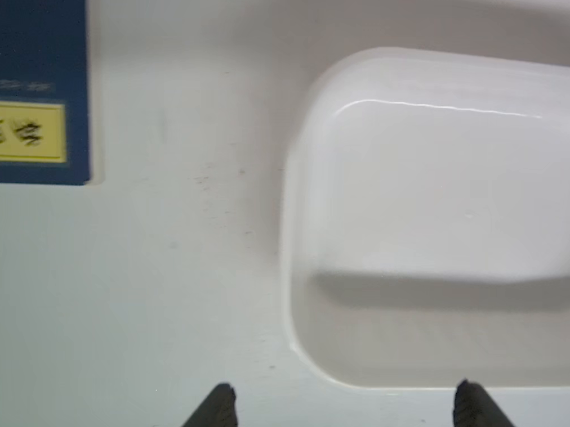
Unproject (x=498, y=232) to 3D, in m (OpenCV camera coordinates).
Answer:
(0.150, 0.013, 0.244)

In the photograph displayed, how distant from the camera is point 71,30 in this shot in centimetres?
22.8

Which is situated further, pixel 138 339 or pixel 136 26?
pixel 138 339

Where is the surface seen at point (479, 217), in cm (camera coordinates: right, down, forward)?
(13.5, 0.3, 24.2)

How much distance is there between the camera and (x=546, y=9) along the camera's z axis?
21.7 centimetres

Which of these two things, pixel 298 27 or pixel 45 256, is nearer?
pixel 298 27

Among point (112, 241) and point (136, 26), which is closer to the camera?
point (136, 26)

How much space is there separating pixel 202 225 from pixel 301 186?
0.215 feet

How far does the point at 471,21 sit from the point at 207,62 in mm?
168

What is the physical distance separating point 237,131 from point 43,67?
106mm

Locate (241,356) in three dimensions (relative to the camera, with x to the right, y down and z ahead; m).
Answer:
(-0.026, 0.088, 0.267)

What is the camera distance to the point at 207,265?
0.842 ft

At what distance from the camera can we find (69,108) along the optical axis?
0.23 meters

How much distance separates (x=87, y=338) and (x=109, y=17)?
7.17 inches

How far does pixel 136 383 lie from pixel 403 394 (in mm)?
179

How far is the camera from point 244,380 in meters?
0.27

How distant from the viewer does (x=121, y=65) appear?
237 millimetres

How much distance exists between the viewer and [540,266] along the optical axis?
24.7 cm

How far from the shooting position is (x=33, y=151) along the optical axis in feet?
0.78

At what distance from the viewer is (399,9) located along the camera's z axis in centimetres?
22.3

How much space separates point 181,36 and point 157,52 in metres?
0.02
